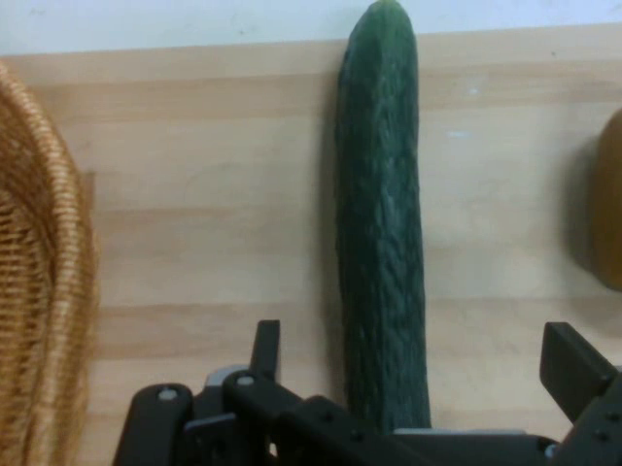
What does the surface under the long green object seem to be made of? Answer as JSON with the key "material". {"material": "wood"}
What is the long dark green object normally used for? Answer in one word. Eating
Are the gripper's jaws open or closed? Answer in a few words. They are open.
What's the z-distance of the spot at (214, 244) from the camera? 27.6cm
